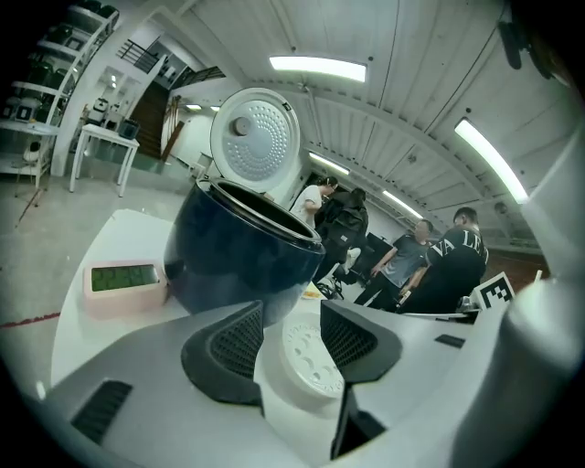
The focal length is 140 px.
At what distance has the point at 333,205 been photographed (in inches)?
48.20

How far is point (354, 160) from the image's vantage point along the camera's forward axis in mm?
3211

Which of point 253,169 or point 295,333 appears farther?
point 253,169

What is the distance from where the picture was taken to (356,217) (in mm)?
1086

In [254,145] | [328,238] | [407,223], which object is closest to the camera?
[254,145]

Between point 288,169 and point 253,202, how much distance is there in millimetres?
173

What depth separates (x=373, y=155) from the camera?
8.421 ft

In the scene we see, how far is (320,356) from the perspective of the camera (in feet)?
0.821

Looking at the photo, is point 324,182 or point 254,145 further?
point 324,182

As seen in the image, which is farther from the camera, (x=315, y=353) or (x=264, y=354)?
(x=315, y=353)

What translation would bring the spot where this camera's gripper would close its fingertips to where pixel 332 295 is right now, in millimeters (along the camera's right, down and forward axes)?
(437, 680, 1395)

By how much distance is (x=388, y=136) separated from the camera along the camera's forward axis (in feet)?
5.922

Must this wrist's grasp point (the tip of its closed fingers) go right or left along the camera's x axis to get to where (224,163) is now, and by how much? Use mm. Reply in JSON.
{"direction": "left", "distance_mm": 163}

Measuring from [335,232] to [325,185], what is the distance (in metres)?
0.829

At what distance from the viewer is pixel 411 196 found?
2924mm

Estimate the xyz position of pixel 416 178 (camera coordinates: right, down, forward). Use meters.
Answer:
(2.557, -1.142, 2.225)

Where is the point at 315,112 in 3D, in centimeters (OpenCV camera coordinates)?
(43.5, -242.4, 224.7)

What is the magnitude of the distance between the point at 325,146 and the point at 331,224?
3222 millimetres

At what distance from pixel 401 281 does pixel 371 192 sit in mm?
3225

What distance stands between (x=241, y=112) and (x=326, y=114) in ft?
9.482

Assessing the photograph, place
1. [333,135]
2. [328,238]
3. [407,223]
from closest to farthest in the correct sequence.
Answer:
[328,238], [333,135], [407,223]

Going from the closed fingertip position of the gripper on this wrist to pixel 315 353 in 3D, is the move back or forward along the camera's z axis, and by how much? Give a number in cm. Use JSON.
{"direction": "forward", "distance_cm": 14.4}

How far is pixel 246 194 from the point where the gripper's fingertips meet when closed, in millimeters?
280

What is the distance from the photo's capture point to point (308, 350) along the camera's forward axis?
0.830 feet

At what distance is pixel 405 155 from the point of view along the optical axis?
75.66 inches

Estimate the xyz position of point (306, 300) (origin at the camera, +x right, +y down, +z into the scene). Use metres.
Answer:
(0.043, 0.233, 0.449)

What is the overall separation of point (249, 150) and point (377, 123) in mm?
2543
